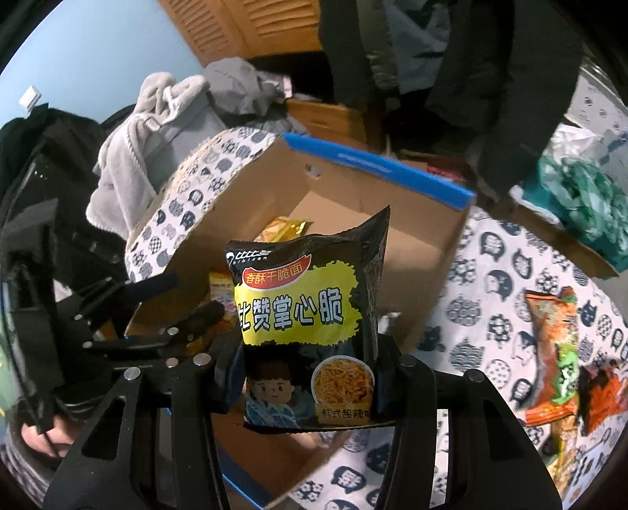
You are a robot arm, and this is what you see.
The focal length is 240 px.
How far from the camera would you say the box @ <377, 164> is? No need to be exact. Write numbers in words.
twenty-one centimetres
Which is the more faraway one, the cloth @ <499, 313> or the spot at pixel <147, 264>?
the spot at pixel <147, 264>
From where this photo was taken, how far away is the spot at pixel <495, 343>? No need to be exact. Write numbers in words.
nineteen centimetres
